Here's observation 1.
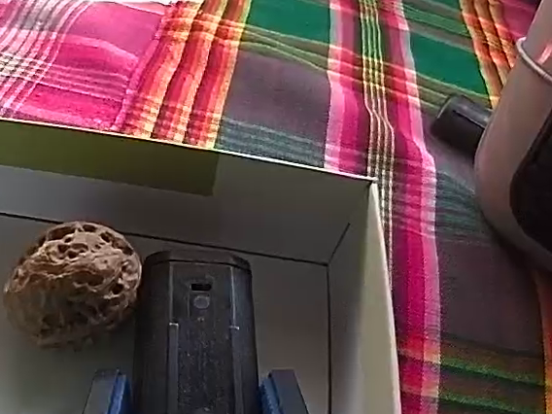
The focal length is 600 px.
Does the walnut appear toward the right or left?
left
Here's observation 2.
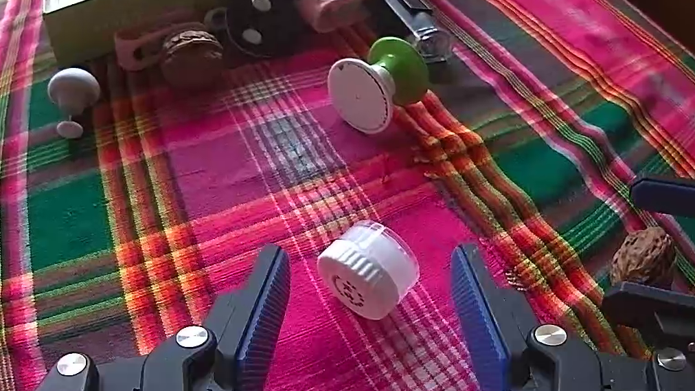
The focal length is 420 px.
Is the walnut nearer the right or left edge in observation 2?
right
